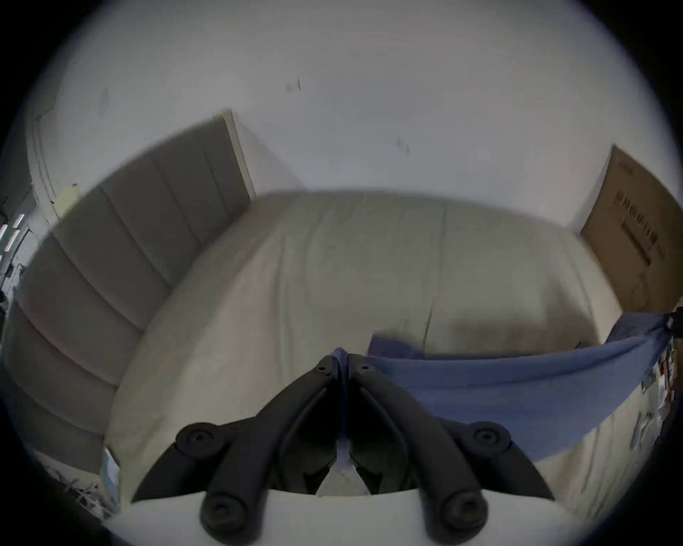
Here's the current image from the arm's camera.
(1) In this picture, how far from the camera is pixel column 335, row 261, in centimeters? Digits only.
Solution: 40
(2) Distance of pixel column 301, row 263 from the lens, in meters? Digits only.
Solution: 0.41
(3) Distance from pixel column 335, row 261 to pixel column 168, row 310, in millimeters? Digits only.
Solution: 416
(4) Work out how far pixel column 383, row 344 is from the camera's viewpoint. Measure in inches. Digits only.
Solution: 11
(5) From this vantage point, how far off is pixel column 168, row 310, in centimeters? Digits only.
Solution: 36
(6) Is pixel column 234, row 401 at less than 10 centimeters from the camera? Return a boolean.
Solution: false
